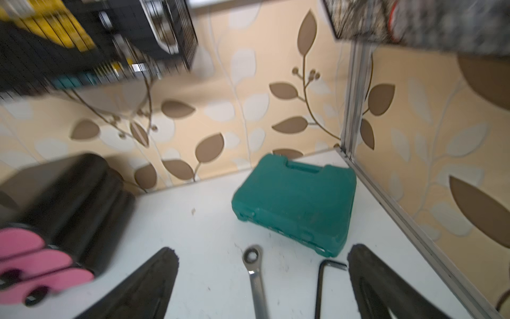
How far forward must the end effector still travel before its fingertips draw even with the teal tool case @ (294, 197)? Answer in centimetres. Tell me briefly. 23.8 centimetres.
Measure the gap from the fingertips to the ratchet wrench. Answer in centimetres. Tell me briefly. Approximately 29.2 centimetres.
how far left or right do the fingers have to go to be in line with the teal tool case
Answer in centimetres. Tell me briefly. Should be 7.5 centimetres right.
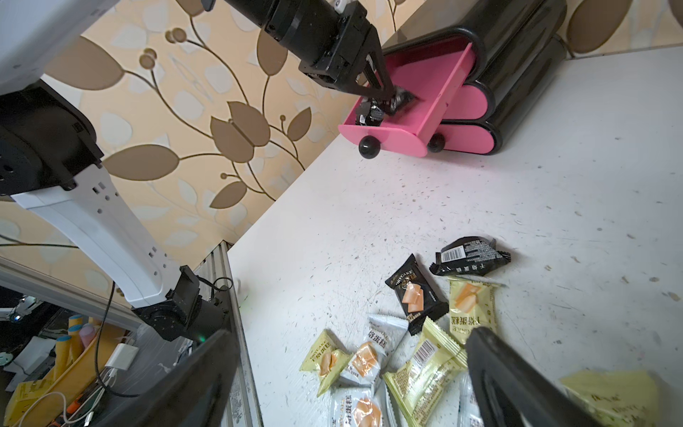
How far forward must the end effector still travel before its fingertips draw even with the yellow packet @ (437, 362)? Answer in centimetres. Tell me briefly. 8.0 centimetres.
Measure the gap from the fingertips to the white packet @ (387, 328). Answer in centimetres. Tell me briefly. Approximately 21.0 centimetres.
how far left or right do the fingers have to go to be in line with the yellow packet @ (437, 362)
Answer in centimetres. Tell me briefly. Should be 8.5 centimetres right.
